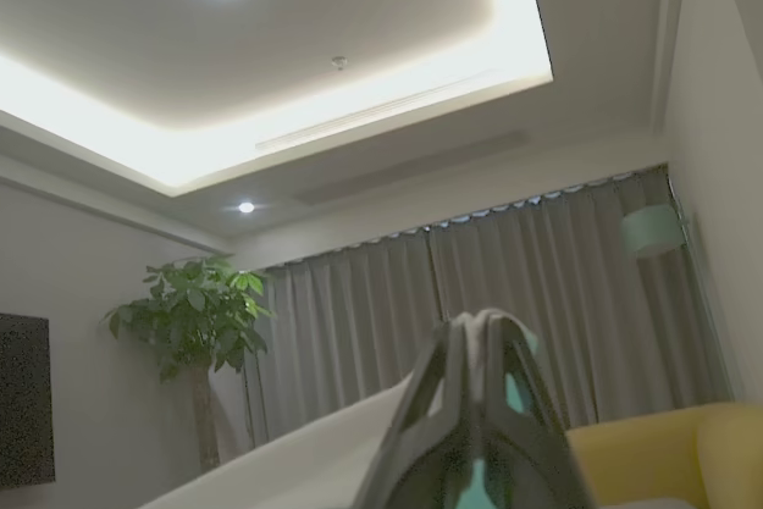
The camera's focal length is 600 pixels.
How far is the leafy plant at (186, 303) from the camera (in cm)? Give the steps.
Physical span ~ 59.2 cm
Opposite edges: (180, 261), (195, 367)
Span in the image = sqrt((195 - 180)**2 + (367 - 261)**2) = 107 px
Depth = focal length * physical span / span in the image = 600 * 59.2 / 107 = 332.0 cm
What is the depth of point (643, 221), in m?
2.988
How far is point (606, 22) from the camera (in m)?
2.585
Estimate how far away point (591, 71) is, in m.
2.957
